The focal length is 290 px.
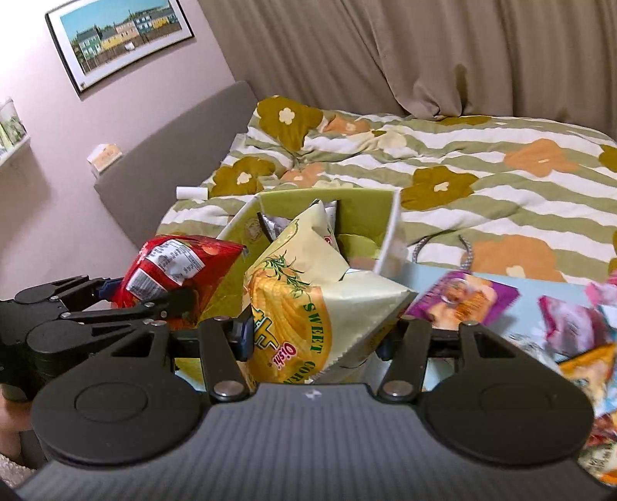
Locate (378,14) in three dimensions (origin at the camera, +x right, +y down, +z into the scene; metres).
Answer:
(0.275, -0.935, 0.896)

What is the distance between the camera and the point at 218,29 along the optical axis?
1.29m

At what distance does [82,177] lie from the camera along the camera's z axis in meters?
0.91

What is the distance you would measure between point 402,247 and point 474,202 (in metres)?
0.45

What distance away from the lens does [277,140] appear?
1230mm

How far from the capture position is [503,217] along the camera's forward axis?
2.051 ft

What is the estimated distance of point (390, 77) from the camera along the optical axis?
1.07 meters

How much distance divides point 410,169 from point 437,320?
74.4 cm

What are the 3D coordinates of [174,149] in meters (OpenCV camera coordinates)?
(-0.641, -0.416, 1.180)

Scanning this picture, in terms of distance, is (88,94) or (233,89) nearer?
(88,94)

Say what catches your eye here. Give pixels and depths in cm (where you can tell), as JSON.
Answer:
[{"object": "yellow sweet corn bag", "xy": [309, 304]}, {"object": "red bag", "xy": [174, 266], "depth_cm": 19.7}]

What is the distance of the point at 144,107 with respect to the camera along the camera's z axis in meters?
1.10

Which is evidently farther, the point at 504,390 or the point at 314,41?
the point at 314,41

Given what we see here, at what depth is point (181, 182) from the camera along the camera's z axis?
1.22 metres

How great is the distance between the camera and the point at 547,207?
585 mm

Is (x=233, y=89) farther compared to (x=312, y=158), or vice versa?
(x=233, y=89)

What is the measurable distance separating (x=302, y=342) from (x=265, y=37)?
1635mm

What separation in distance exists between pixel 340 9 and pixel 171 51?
88.4 centimetres
